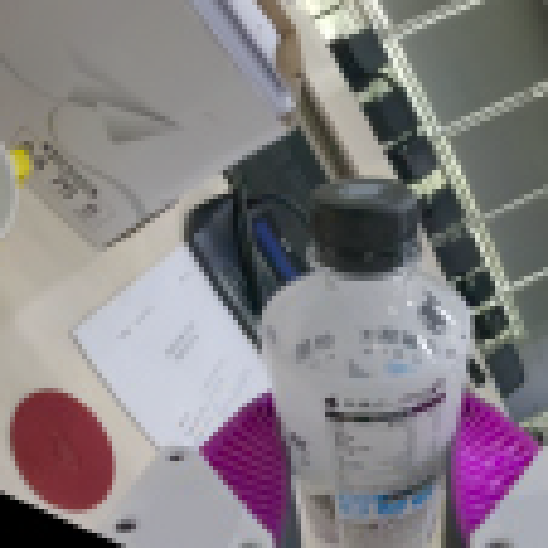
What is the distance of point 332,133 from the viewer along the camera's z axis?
59.51 inches

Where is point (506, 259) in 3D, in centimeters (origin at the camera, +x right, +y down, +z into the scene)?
(322.9, -15.2, 530.6)

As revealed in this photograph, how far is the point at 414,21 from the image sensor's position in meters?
3.85

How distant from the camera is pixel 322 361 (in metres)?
0.09

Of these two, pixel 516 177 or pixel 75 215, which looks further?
pixel 516 177

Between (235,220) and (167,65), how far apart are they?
0.31 metres

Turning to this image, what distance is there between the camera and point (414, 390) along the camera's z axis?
86 millimetres

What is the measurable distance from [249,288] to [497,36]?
15.840 ft

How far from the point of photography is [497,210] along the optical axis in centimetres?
494.1

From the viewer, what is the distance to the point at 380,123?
4.25m

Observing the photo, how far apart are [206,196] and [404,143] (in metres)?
4.41

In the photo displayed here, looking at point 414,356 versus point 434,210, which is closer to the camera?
point 414,356

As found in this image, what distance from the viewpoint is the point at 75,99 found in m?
0.24

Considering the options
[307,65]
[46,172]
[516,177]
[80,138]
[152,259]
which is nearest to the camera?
[80,138]

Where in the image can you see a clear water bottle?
[361, 366]

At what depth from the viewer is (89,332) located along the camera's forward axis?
12.90 inches

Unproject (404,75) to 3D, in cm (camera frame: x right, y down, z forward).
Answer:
(140.3, -223.6, 422.5)

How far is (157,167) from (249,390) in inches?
11.38
